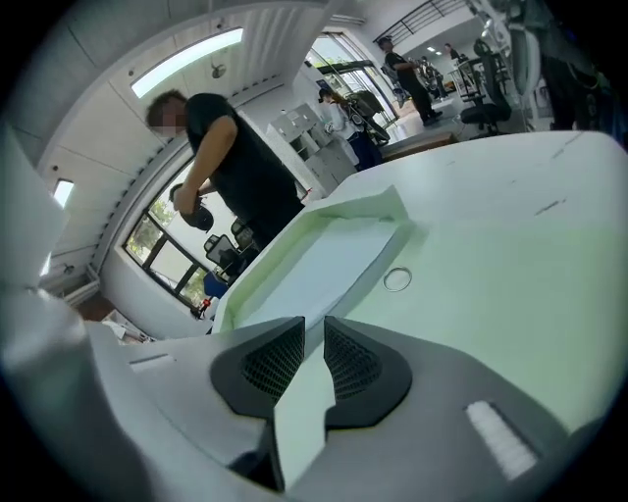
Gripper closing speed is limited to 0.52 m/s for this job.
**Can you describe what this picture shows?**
A wide-angle view past two dark gripper fingers shows a pale tabletop with a shallow tray and a small ring on it, while several people stand in a bright workshop-like room behind.

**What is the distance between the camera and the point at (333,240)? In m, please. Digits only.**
0.25

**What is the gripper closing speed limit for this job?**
The gripper closing speed limit is 0.52 m/s.

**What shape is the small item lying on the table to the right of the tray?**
It is a round ring with an open middle.

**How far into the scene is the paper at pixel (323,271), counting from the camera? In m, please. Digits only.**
0.21

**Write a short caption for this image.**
Gripper above a table in a busy workspace

